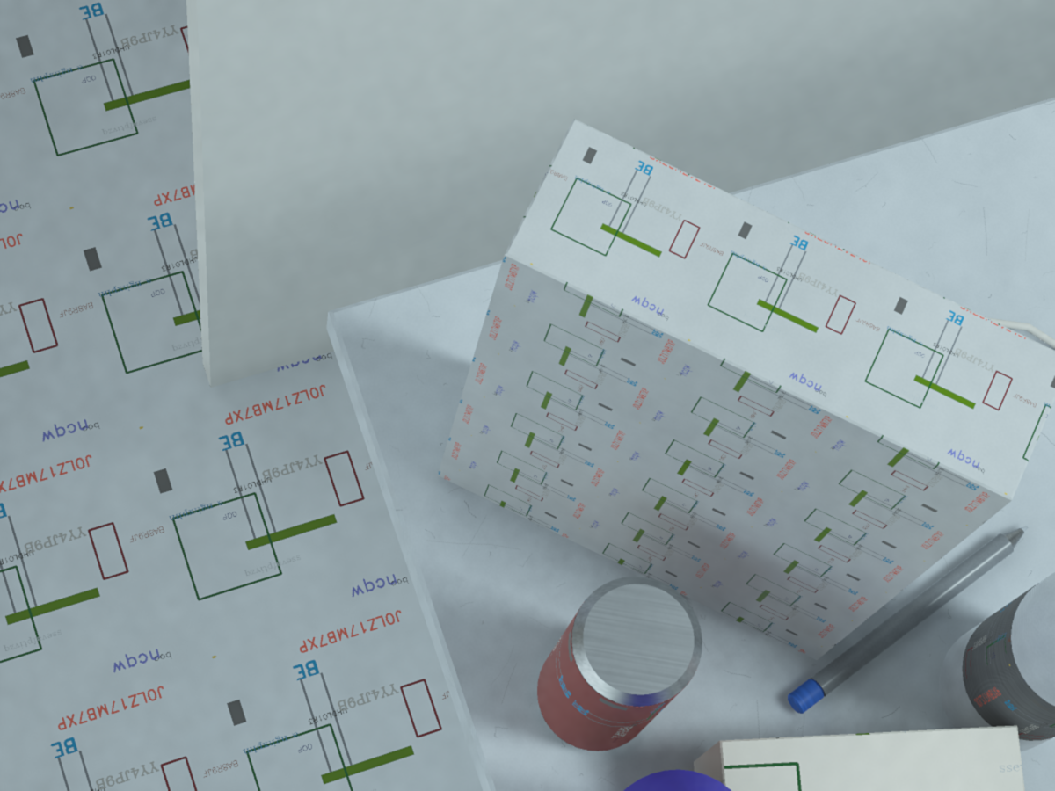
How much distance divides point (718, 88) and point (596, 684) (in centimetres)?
69.4

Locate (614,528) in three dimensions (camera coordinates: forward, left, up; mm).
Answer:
(1128, -38, -58)

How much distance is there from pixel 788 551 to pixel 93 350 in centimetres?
95.7

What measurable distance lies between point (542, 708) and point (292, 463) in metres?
0.773

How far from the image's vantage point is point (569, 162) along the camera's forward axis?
0.895 m

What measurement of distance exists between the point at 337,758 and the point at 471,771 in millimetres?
96

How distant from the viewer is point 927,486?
2.965 ft

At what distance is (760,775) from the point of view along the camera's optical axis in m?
1.091

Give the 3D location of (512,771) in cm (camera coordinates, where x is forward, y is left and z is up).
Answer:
(114.7, 0.7, -16.7)

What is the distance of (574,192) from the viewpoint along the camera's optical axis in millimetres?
892

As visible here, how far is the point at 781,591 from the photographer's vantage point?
3.616 feet

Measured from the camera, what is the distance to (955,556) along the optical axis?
1.197m

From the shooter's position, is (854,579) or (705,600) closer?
(854,579)

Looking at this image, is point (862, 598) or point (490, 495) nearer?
point (862, 598)

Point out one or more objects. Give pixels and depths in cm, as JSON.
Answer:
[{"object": "box", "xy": [736, 399], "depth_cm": 91.1}]

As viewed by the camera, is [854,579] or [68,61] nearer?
[854,579]

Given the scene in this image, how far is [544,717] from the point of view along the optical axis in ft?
3.766

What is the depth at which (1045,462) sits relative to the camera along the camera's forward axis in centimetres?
121.4
